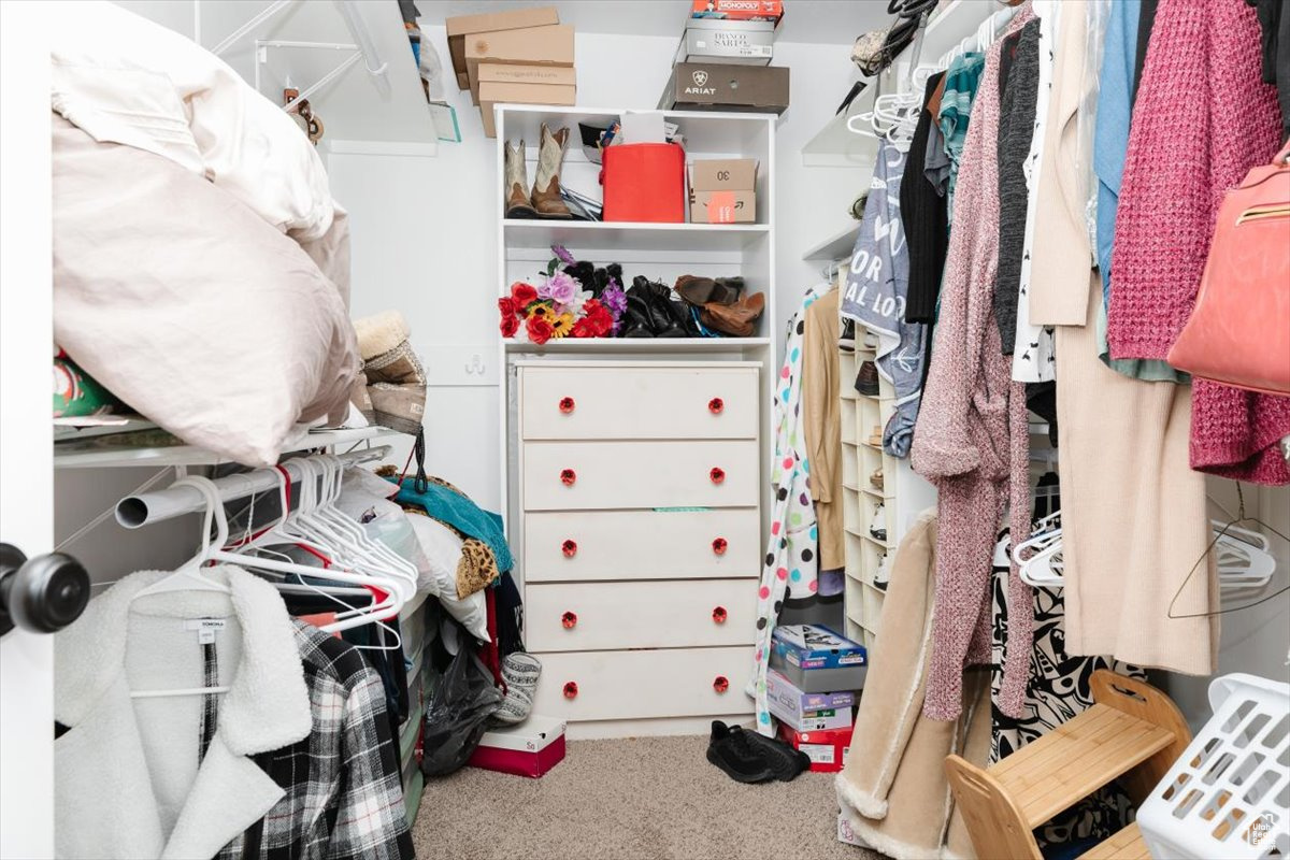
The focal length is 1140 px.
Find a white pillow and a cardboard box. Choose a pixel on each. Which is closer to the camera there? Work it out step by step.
White pillow: at (446, 574), depth ≈ 269.7 cm
Cardboard box: at (727, 88), depth ≈ 347.3 cm
Compare the depths: 269.7 < 347.3
Closer to the camera: white pillow
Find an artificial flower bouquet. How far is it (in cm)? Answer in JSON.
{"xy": [565, 302], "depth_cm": 348.8}
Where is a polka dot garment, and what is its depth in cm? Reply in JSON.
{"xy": [787, 512], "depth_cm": 344.3}
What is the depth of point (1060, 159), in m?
2.000
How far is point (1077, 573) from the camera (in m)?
1.990
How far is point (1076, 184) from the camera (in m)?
1.981
